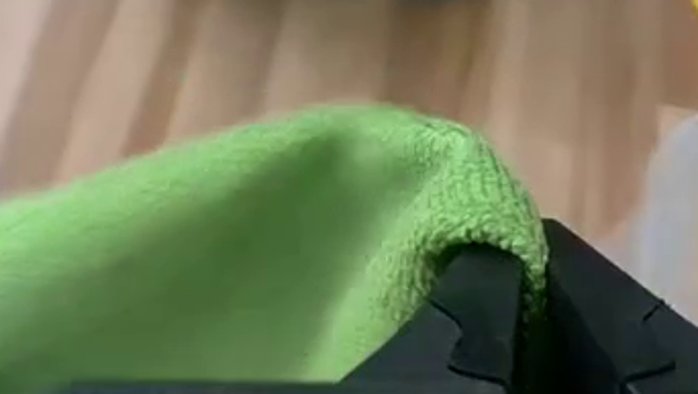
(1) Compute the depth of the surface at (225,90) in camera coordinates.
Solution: Around 35.8 cm.
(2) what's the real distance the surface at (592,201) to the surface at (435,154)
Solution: Around 26.8 cm.
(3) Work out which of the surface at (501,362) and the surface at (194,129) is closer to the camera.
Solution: The surface at (501,362).
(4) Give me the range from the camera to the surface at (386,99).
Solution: Around 35.9 cm.
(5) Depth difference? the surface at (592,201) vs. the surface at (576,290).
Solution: Around 27.0 cm.
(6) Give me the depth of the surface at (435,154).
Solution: Around 10.5 cm.
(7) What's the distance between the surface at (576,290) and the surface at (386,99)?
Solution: Around 29.1 cm.
